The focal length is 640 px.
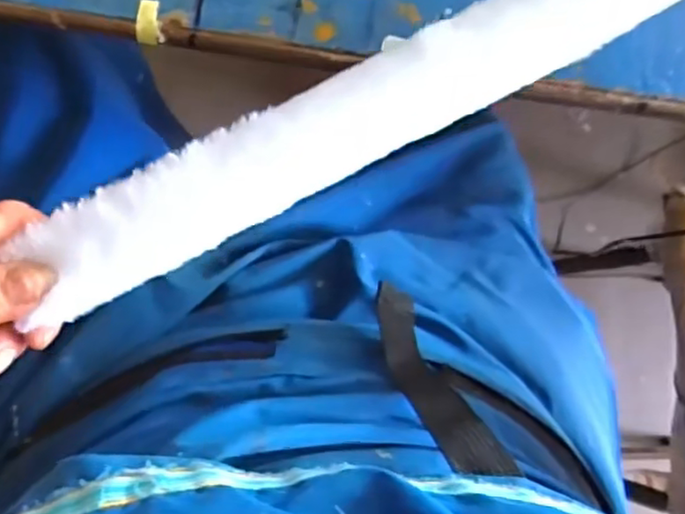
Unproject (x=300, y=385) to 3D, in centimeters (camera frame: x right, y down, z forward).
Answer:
(-1.9, 5.7, 28.1)

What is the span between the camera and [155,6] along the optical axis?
290 mm

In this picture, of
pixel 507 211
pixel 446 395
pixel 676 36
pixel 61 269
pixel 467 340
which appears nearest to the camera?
pixel 61 269

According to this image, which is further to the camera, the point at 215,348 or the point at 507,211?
the point at 507,211

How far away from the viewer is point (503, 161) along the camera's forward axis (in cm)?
52.7

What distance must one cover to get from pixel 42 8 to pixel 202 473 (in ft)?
0.730

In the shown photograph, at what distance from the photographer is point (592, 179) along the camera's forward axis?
1.121m

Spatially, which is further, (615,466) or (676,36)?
(615,466)

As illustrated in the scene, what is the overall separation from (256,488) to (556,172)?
40.93 inches

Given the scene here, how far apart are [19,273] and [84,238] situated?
0.028 metres

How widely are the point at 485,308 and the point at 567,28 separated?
0.198 metres

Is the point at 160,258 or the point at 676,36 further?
the point at 676,36

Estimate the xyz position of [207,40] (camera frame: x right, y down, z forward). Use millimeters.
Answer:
(-64, -100, 296)

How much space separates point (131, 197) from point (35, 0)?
13.2 cm

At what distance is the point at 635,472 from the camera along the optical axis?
0.747m

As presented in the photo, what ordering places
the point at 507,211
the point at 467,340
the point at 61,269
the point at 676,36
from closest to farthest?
the point at 61,269
the point at 676,36
the point at 467,340
the point at 507,211

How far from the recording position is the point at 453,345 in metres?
0.373

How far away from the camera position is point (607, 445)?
15.71 inches

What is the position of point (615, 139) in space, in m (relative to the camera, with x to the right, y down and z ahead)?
(0.415, -0.180, 1.081)

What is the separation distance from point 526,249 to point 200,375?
0.286 metres

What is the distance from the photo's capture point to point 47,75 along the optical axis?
15.70 inches

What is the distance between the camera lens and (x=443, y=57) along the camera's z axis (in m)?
0.236

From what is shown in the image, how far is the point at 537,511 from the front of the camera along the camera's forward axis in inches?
7.66
